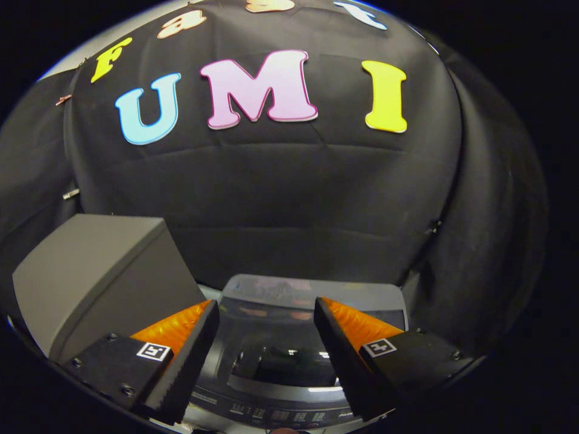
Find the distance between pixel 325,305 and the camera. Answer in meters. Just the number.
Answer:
0.130
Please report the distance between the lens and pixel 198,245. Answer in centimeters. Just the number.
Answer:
83.2
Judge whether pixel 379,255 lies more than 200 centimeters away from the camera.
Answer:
no
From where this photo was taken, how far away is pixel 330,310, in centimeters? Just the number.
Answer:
12.4
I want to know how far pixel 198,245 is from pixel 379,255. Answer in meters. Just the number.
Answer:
0.844
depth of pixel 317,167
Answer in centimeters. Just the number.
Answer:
62.6
